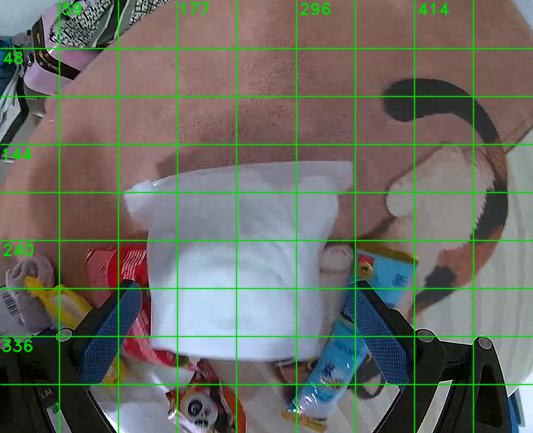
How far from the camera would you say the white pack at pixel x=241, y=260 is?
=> 13.5 centimetres
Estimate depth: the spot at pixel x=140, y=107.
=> 16.4 centimetres
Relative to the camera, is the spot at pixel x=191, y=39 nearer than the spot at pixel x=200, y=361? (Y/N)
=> Y
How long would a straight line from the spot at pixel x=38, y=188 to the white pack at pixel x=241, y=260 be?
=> 24.3 centimetres
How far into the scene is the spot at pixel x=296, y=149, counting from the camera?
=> 16.5 centimetres
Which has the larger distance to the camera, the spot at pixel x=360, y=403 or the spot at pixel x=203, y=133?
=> the spot at pixel x=360, y=403
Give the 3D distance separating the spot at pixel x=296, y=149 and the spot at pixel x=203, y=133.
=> 6.6 centimetres
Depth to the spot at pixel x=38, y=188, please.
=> 18.3 centimetres
